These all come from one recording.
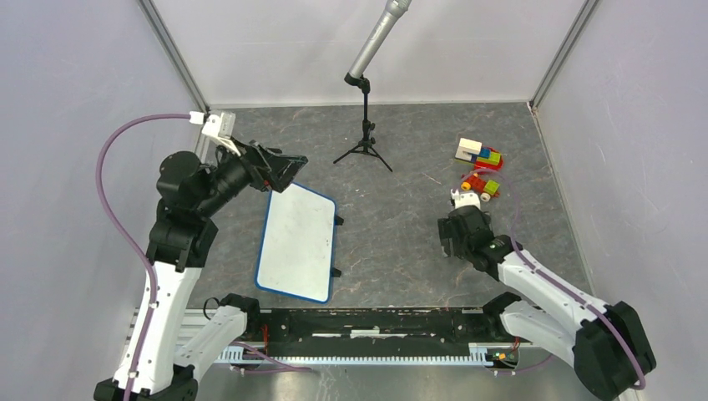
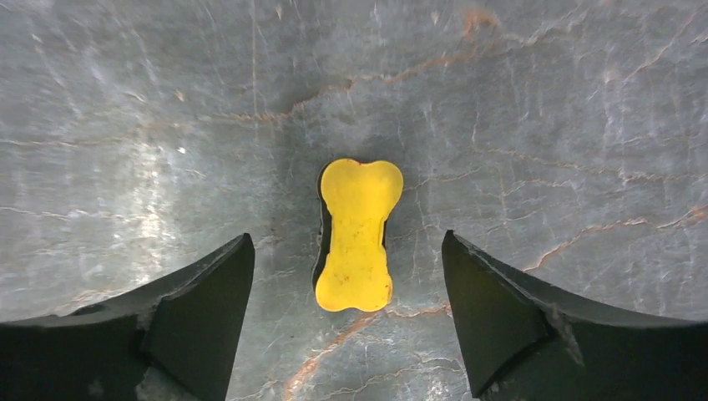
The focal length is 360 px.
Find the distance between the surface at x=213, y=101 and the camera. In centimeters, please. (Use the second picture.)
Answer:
16.2
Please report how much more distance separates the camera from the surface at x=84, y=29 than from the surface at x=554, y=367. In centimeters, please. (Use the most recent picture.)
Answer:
8.1
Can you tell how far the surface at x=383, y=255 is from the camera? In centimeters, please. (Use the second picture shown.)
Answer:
16.7
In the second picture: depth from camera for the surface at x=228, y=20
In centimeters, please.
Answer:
15.7
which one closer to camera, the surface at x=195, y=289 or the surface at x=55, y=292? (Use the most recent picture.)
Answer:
surface at x=195, y=289
